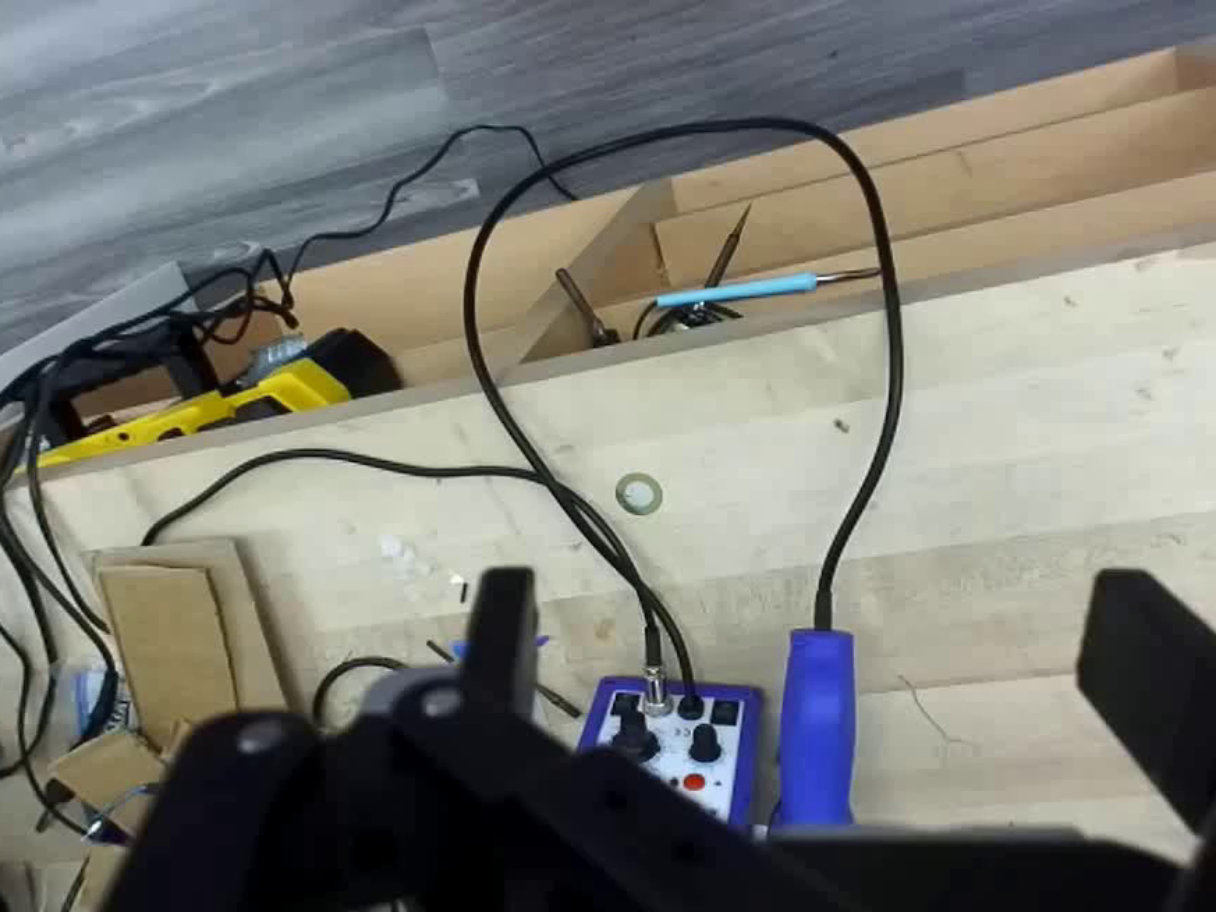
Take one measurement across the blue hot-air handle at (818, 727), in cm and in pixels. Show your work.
Actual span ≈ 3.7 cm
Edges: (780, 726), (854, 728)
Apparent span = √((854 - 780)² + (728 - 726)²) = 74 px
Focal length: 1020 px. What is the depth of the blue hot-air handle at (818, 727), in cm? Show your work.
Depth = focal length × actual span / apparent span = 1020 × 3.7 / 74 = 51.0 cm
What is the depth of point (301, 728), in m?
0.109
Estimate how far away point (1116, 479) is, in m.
0.513
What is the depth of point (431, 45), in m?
1.378
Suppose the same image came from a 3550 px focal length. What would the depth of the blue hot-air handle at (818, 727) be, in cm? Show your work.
Depth = focal length × actual span / apparent span = 3550 × 3.7 / 74 = 177.5 cm
